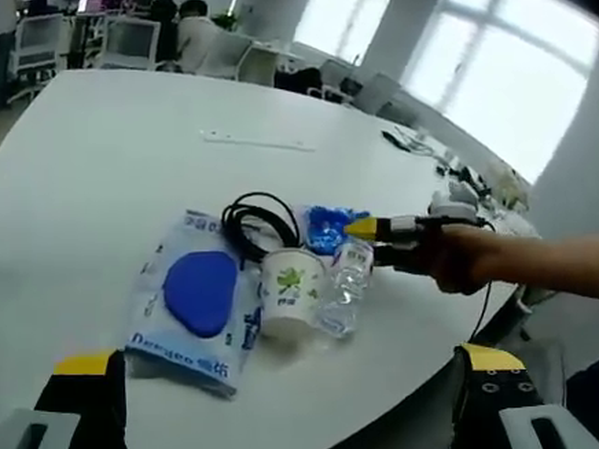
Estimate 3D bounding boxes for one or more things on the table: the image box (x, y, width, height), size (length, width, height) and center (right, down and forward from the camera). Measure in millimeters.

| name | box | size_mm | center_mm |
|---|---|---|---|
| white paper cup | [260, 249, 67, 94] | [79, 66, 63] | [-15, 78, 294] |

